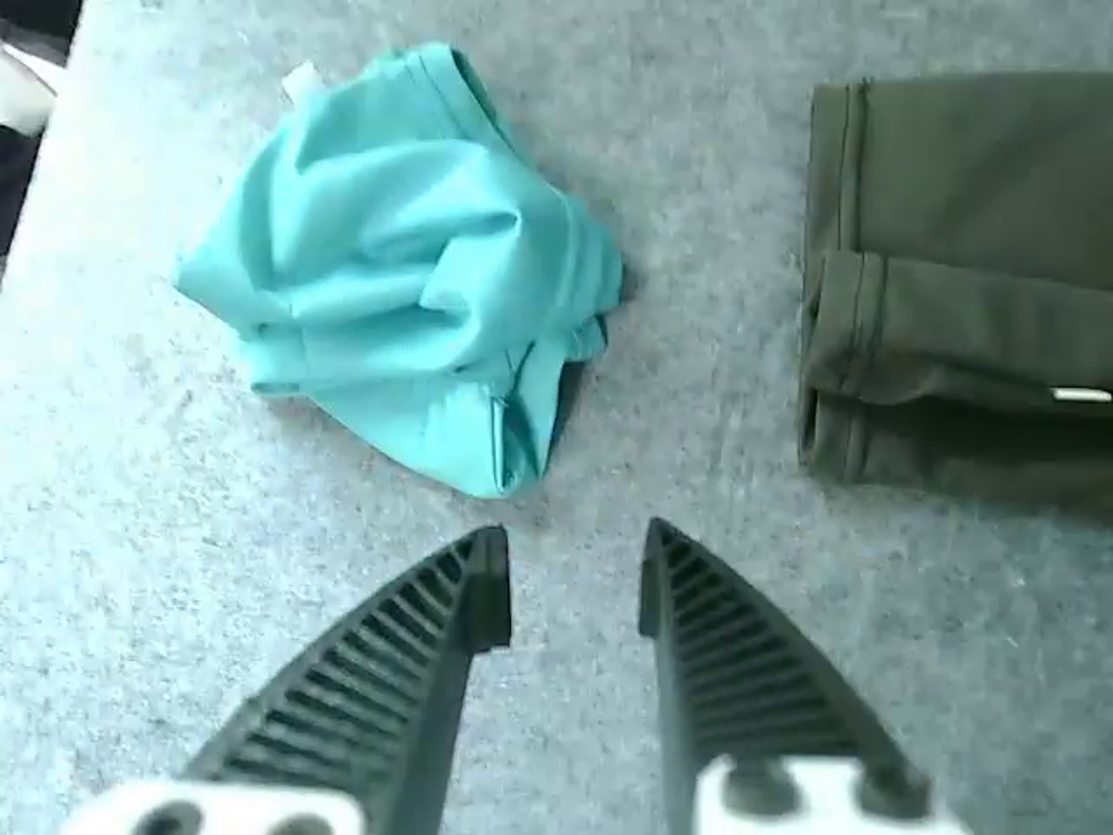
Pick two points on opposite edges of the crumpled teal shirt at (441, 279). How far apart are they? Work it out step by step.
Real span ≈ 13.4 cm
Edge pixels: (257, 154), (567, 365)
Span in the image = √((567 − 257)² + (365 − 154)²) = 375 px
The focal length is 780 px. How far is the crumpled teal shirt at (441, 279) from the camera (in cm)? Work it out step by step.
Distance = focal length × real span / span in the image = 780 × 13.4 / 375 = 27.9 cm
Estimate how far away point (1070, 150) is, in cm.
28.2
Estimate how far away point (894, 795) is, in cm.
7.5
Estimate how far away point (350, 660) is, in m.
0.099
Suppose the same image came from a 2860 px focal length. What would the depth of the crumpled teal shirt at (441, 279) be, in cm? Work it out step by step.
Distance = focal length × real span / span in the image = 2860 × 13.4 / 375 = 102.2 cm
